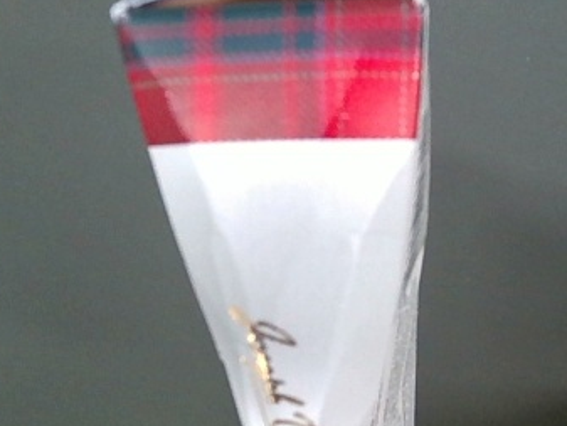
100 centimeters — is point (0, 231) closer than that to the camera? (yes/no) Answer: Yes
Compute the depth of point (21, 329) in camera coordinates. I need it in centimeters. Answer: 66.3 centimeters
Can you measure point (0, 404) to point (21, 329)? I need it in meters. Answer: 0.095 meters
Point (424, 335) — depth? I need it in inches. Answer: 22.1 inches
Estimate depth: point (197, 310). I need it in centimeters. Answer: 61.0 centimeters
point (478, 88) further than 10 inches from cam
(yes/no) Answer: Yes
